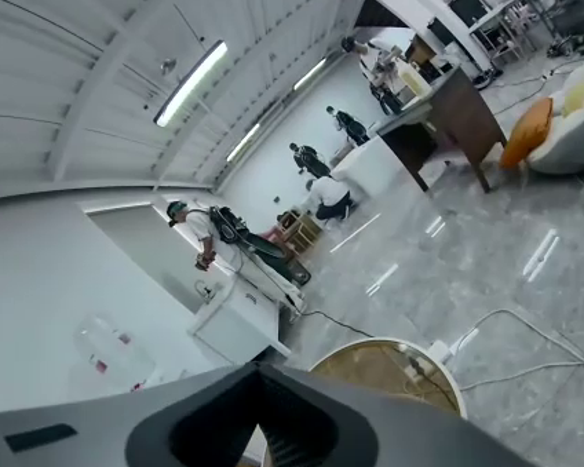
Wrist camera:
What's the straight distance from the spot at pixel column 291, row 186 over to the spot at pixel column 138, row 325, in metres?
4.495 m.

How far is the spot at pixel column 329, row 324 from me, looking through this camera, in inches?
63.0 in.

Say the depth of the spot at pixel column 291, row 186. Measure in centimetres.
515.7 cm.

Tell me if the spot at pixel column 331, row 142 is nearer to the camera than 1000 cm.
Yes.

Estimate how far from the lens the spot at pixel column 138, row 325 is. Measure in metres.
1.224 m.

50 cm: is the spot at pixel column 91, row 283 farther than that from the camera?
Yes.

